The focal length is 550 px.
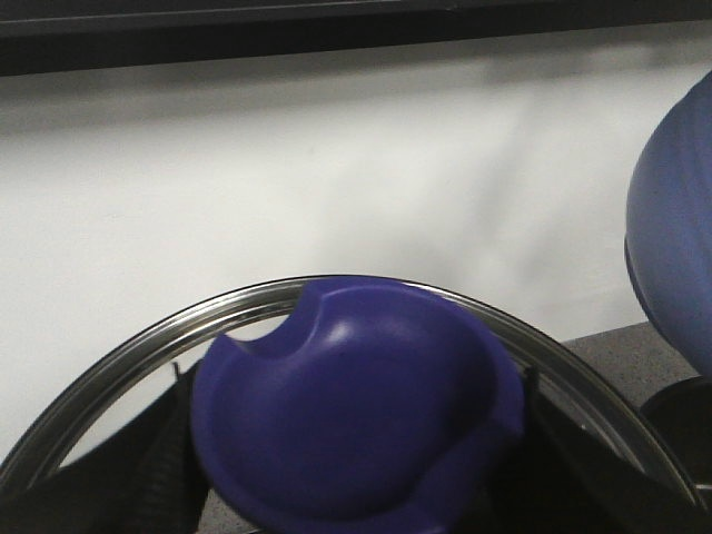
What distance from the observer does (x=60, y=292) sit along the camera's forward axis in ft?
1.191

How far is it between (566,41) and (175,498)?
0.382 m

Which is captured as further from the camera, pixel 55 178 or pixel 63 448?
pixel 55 178

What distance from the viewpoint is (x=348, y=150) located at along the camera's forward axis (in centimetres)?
37.3

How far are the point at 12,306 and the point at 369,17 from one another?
0.948 feet

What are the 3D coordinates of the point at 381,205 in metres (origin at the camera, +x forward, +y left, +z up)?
(0.404, -0.018, 0.029)

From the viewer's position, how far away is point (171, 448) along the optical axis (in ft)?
0.321

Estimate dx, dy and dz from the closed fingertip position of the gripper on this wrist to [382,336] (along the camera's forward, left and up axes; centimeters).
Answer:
(0.3, -0.6, 1.3)

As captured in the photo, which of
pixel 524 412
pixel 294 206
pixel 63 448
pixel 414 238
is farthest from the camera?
pixel 414 238

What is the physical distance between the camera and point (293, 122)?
0.351m

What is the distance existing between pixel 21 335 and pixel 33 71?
0.203 m

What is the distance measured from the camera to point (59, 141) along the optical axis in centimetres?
31.4

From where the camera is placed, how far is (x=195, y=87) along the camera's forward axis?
0.321 m

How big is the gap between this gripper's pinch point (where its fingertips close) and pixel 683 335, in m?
0.152

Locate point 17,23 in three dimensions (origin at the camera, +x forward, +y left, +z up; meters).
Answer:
(0.228, 0.140, 0.091)

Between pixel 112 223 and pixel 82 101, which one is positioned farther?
pixel 112 223

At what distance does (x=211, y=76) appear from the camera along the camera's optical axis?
321 mm

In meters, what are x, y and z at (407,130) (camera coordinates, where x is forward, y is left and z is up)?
(0.379, -0.035, 0.079)

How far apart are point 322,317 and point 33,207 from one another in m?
0.284

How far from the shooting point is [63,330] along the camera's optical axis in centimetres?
37.9

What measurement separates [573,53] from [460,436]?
0.357 m

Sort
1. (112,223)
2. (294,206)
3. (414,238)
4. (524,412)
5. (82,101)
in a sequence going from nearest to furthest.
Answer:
1. (524,412)
2. (82,101)
3. (112,223)
4. (294,206)
5. (414,238)

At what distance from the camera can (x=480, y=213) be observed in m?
0.435

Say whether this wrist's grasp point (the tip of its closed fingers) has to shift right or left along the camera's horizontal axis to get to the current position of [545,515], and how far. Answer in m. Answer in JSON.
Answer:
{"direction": "right", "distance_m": 0.033}

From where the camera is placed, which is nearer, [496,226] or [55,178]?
[55,178]

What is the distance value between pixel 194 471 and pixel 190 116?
10.30 inches

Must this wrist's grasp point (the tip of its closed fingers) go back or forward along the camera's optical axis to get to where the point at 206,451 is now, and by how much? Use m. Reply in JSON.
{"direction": "back", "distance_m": 0.027}
